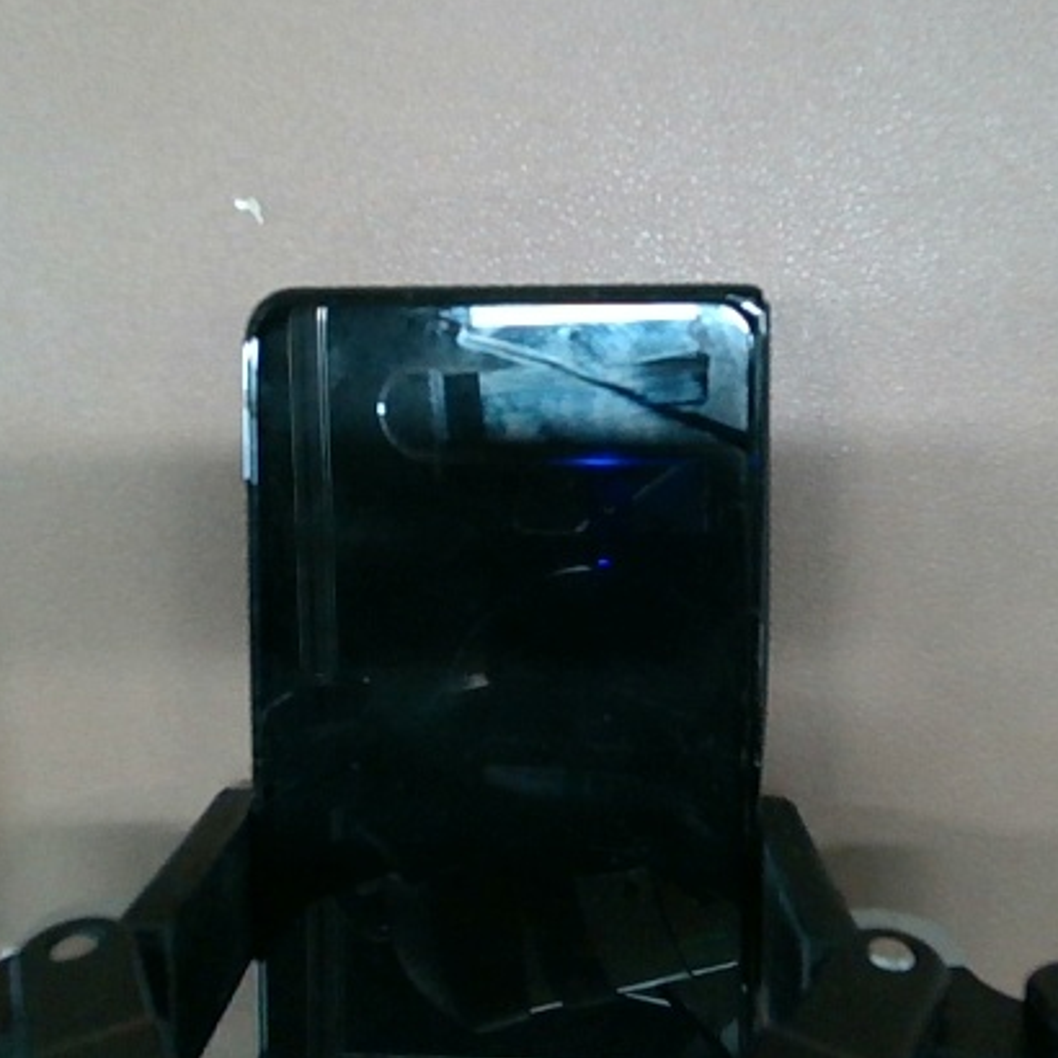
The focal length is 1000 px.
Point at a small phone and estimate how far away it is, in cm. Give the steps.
Location: (507, 483)
Endpoints: (254, 674), (762, 674)
Span in the image = 762 - 254 = 508 px
Real span ≈ 6.6 cm
Distance from the camera = focal length · real span / span in the image = 1000 · 6.6 / 508 = 13.0 cm
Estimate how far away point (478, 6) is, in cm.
13.8
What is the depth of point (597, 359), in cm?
12.6
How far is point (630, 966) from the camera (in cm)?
13.2
